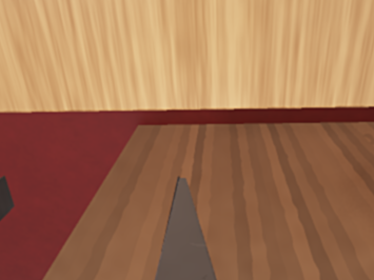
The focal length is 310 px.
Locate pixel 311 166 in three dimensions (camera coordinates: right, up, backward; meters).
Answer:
(0.326, -0.068, -0.787)

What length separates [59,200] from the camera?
1288 mm

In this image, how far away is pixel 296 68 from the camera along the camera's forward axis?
0.215 meters

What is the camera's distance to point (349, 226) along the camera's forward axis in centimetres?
58.0

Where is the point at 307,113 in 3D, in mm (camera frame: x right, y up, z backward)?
(410, 88, -1022)

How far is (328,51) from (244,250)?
16.91 inches

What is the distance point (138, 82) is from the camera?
23.2 centimetres

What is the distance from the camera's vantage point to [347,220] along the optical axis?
59.5 centimetres

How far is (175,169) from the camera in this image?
2.692 ft

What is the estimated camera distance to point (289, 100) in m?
0.226

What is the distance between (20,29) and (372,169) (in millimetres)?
802

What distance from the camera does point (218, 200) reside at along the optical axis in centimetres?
68.6

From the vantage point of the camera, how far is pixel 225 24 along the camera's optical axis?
20.8 centimetres

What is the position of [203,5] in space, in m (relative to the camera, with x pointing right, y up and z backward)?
(0.011, 0.090, -0.204)

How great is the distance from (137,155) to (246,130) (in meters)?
0.360
